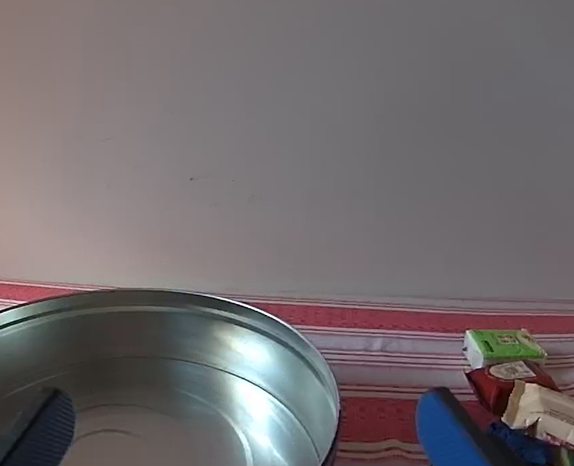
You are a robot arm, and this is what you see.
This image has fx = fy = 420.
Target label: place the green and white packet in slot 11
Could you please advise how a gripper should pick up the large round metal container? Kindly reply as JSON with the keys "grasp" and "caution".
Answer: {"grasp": "Pinch the rim with one finger inside and one outside the wall", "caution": "Grip firmly but gently, as the smooth metal may slip"}
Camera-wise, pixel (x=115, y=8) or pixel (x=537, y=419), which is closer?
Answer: Pixel (x=537, y=419).
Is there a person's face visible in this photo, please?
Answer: No, there isn't.
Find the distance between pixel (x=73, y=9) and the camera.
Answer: ~414 mm.
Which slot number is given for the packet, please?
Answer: Slot 11
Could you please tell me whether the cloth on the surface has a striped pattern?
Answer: Yes, the cloth has red and white stripes.
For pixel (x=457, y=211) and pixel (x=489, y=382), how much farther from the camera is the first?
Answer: ~202 mm.
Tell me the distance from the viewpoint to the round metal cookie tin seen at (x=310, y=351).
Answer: ~228 mm.
